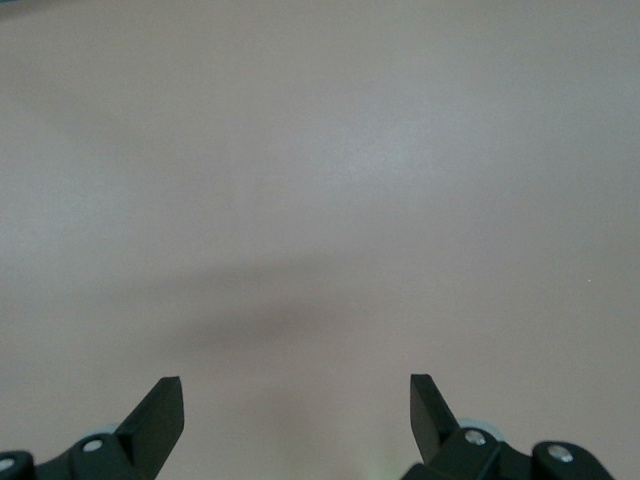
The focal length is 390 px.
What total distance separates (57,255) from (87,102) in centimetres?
26.9

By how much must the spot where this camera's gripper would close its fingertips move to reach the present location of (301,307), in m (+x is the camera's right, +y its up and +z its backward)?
(-0.026, -0.054, -0.505)

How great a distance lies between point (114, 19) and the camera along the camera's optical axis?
0.63 metres

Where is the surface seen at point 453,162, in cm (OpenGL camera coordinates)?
(21.5, 13.0, -63.5)

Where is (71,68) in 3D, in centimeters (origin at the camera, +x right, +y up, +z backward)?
(-41.8, 28.8, -63.8)

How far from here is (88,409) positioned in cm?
70.1

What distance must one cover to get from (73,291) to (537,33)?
2.919ft

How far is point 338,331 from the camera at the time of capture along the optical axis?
67.1 centimetres

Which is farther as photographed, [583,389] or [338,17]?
[583,389]

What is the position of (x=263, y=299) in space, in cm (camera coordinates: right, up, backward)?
(-10.2, -10.0, -66.9)

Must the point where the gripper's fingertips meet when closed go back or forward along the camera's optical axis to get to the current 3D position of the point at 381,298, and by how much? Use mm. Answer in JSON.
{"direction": "forward", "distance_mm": 499}

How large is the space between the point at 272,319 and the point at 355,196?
255 millimetres

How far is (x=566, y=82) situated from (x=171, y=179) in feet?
2.18

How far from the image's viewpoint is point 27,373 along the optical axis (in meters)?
0.70

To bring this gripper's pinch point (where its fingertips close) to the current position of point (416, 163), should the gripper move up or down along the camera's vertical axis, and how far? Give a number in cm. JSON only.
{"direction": "up", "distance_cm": 18.8}

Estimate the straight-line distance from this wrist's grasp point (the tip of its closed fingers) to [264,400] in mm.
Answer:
578

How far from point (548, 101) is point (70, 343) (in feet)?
3.01

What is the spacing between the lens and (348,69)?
625 millimetres

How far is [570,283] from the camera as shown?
25.56 inches

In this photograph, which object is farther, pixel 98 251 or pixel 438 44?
pixel 98 251

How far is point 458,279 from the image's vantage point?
655mm

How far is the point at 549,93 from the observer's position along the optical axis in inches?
24.32

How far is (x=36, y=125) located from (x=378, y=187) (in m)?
0.59

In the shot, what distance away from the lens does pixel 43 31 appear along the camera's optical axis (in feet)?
2.08
